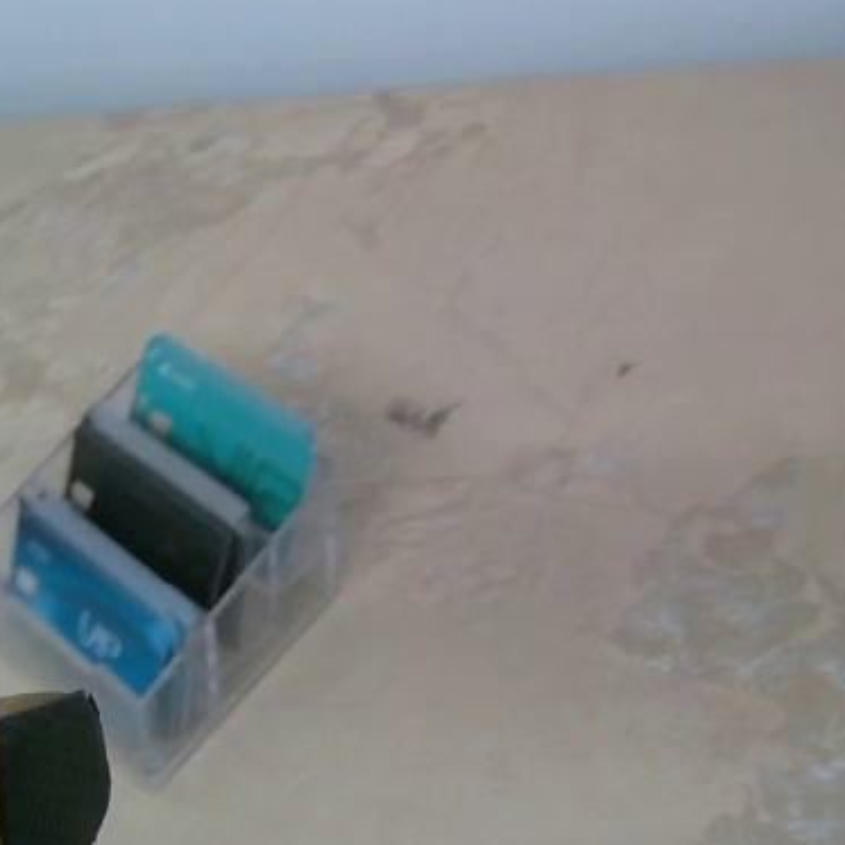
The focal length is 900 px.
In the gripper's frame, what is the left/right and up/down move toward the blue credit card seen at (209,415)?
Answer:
12.4 centimetres to the left and 7.8 centimetres down.
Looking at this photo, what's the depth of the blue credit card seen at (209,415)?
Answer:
About 33.4 centimetres.
